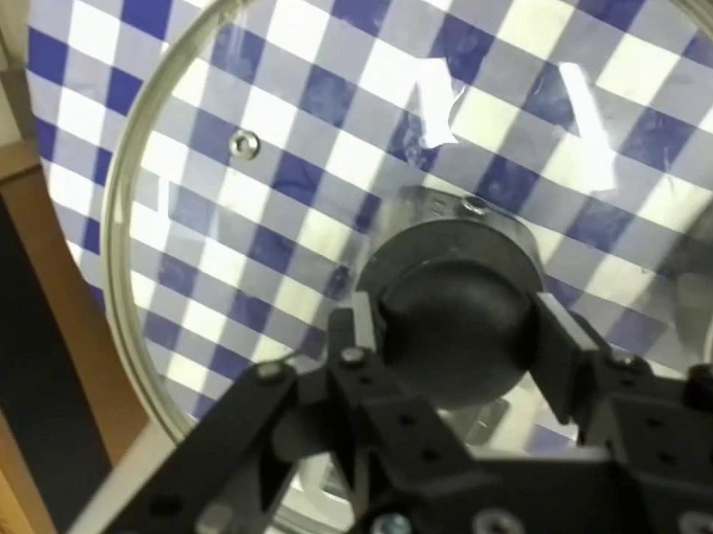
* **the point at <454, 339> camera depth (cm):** 15.9
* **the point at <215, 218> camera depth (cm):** 55.0
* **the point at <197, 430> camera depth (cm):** 10.0
